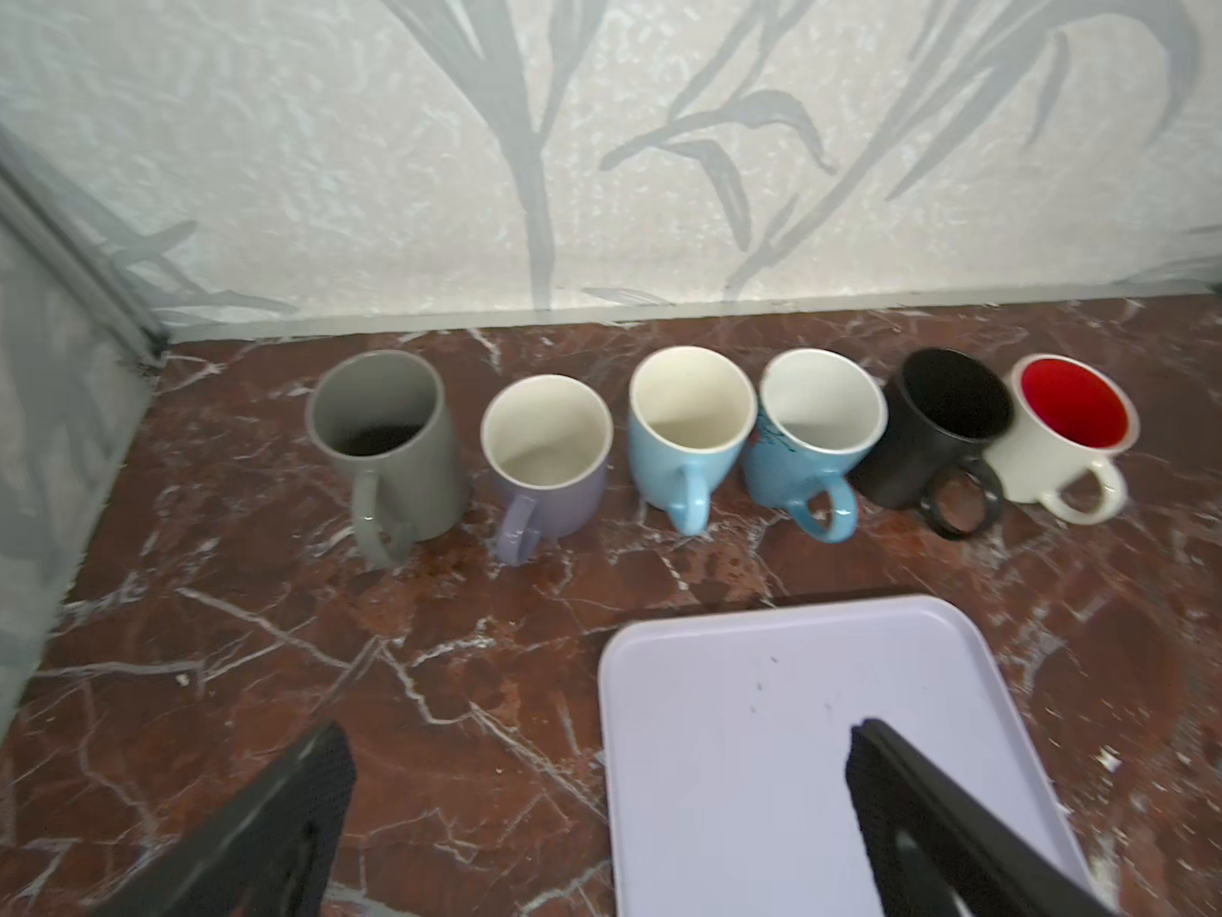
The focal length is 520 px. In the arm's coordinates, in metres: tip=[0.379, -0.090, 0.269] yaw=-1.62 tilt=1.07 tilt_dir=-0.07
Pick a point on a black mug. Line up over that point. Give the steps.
Black mug: pixel (925, 452)
Going straight down, the gripper lands at: (584, 812)
Offset right in the image ≈ 0.239 m
Offset up in the image ≈ 0.194 m
Image right, in the arm's axes = (cos(yaw), sin(yaw)) = (cos(-1.62), sin(-1.62)) = (-0.049, -0.999)
Image up, in the arm's axes = (-sin(yaw), cos(yaw)) = (0.999, -0.049)
Move = offset right · image right + offset up · image up = 0.239 · (-0.049, -0.999) + 0.194 · (0.999, -0.049) = (0.182, -0.248) m
Goal = tip + move = (0.379, -0.090) + (0.182, -0.248) = (0.561, -0.338) m
Distance to move = √(0.182² + (-0.248)²) = 0.308 m
Lined up to begin with (within 0.02 m)? 0.308 ≥ 0.02, so no
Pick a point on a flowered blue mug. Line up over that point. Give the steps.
Flowered blue mug: pixel (799, 468)
Going straight down, the gripper lands at: (584, 812)
Offset right in the image ≈ 0.141 m
Offset up in the image ≈ 0.175 m
Image right, in the arm's axes = (cos(yaw), sin(yaw)) = (cos(-1.62), sin(-1.62)) = (-0.049, -0.999)
Image up, in the arm's axes = (-sin(yaw), cos(yaw)) = (0.999, -0.049)
Move = offset right · image right + offset up · image up = 0.141 · (-0.049, -0.999) + 0.175 · (0.999, -0.049) = (0.168, -0.149) m
Goal = tip + move = (0.379, -0.090) + (0.168, -0.149) = (0.547, -0.239) m
Distance to move = √(0.168² + (-0.149)²) = 0.225 m
Lined up to begin with (within 0.02 m)? 0.225 ≥ 0.02, so no
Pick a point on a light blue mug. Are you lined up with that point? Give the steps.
Light blue mug: pixel (680, 452)
Going straight down, the gripper lands at: (584, 812)
Offset right in the image ≈ 0.059 m
Offset up in the image ≈ 0.172 m
Image right, in the arm's axes = (cos(yaw), sin(yaw)) = (cos(-1.62), sin(-1.62)) = (-0.049, -0.999)
Image up, in the arm's axes = (-sin(yaw), cos(yaw)) = (0.999, -0.049)
Move = offset right · image right + offset up · image up = 0.059 · (-0.049, -0.999) + 0.172 · (0.999, -0.049) = (0.169, -0.067) m
Goal = tip + move = (0.379, -0.090) + (0.169, -0.067) = (0.548, -0.157) m
Distance to move = √(0.169² + (-0.067)²) = 0.182 m
Lined up (within 0.02 m)? 0.182 ≥ 0.02, so no
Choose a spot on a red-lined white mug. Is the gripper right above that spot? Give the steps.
Red-lined white mug: pixel (1058, 445)
Going straight down, the gripper lands at: (584, 812)
Offset right in the image ≈ 0.339 m
Offset up in the image ≈ 0.200 m
Image right, in the arm's axes = (cos(yaw), sin(yaw)) = (cos(-1.62), sin(-1.62)) = (-0.049, -0.999)
Image up, in the arm's axes = (-sin(yaw), cos(yaw)) = (0.999, -0.049)
Move = offset right · image right + offset up · image up = 0.339 · (-0.049, -0.999) + 0.200 · (0.999, -0.049) = (0.183, -0.348) m
Goal = tip + move = (0.379, -0.090) + (0.183, -0.348) = (0.562, -0.438) m
Distance to move = √(0.183² + (-0.348)²) = 0.393 m
Lined up (within 0.02 m)? 0.393 ≥ 0.02, so no
